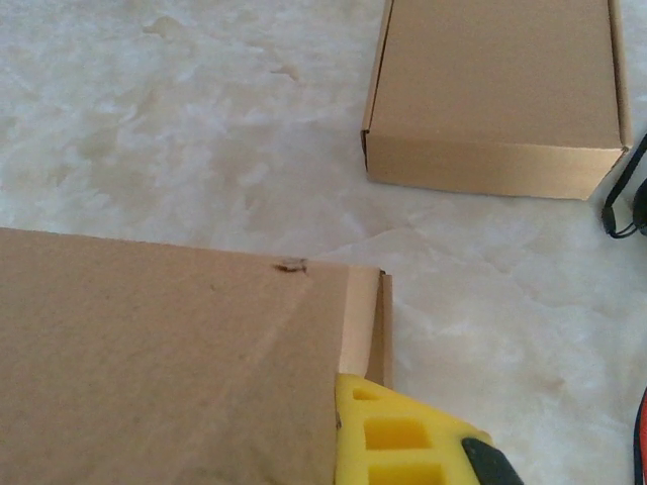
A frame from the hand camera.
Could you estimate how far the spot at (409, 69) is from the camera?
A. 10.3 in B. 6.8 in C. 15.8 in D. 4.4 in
A.

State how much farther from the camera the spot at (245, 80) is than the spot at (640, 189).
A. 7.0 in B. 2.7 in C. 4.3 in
C.

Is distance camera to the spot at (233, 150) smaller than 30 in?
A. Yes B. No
A.

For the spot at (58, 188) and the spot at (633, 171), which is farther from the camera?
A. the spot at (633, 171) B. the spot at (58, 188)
B.

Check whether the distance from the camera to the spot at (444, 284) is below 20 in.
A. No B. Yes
B.

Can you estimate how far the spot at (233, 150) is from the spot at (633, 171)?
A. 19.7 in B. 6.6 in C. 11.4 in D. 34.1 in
C.

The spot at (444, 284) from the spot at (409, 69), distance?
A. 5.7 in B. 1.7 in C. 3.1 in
A.

